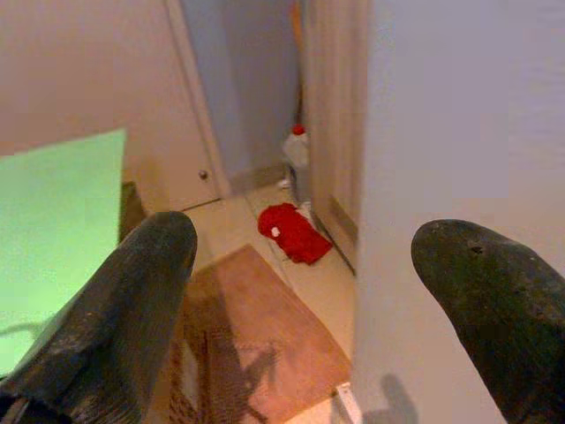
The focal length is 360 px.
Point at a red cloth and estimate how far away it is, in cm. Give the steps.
Position in the image: (301, 242)
Opposite edges: (280, 247), (306, 220)
Size in the image = sqrt((306 - 280)^2 + (247 - 220)^2) = 37 px
Real size ≈ 11.7 cm
Distance from the camera = focal length * real size / size in the image = 360 * 11.7 / 37 = 113.8 cm
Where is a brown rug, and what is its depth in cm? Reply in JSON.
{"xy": [269, 361], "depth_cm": 85.3}
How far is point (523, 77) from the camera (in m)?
0.178
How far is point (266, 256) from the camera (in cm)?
106.9
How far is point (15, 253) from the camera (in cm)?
38.7
